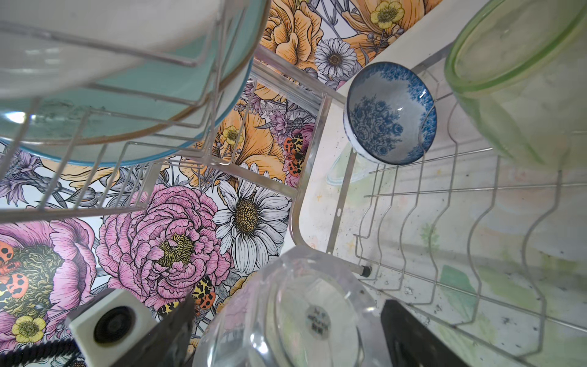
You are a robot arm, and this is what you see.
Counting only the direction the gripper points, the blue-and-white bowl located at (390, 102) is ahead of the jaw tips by 9.5 inches.
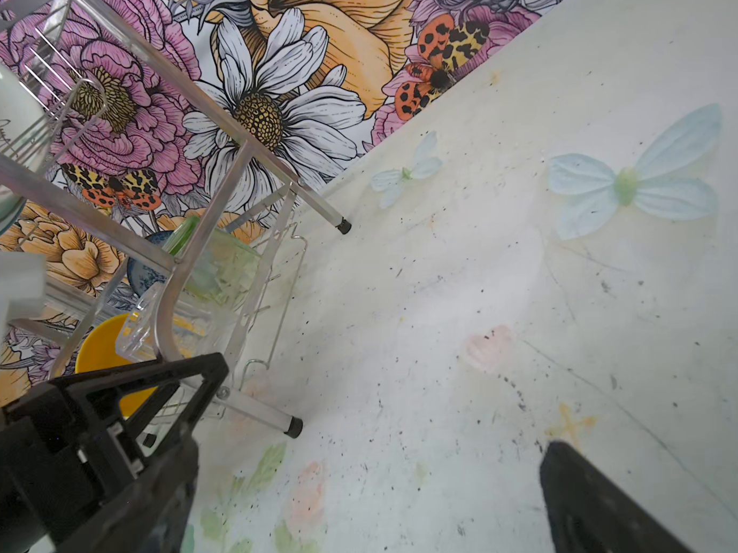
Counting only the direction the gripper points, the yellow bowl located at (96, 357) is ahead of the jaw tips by 10.0 inches.
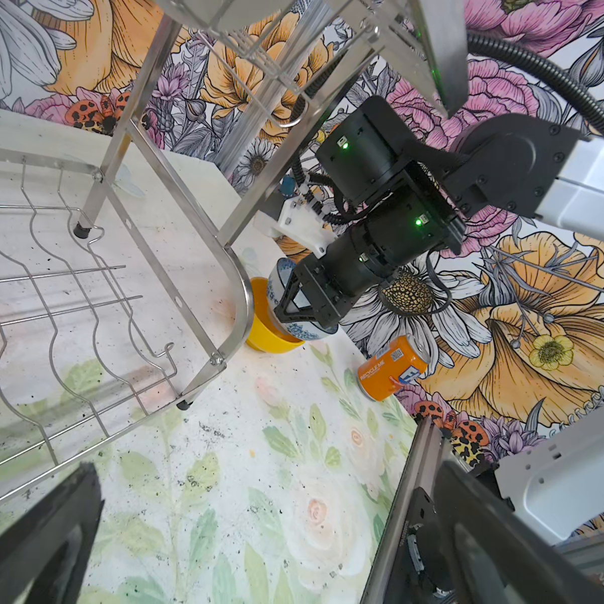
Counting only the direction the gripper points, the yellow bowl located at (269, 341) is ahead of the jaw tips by 12.3 inches.
